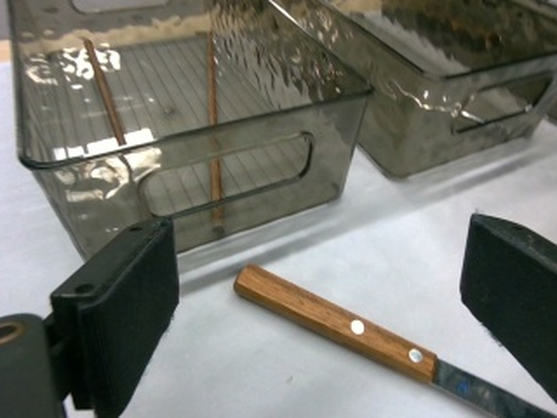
Operator: Width across the knife handle at <331, 321>, please. Use centimeters. Leave out the unit.
Robot: 1.5
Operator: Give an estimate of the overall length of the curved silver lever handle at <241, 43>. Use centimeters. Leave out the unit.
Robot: curved silver lever handle not found
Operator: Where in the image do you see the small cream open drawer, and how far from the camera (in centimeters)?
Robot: no small cream open drawer in view
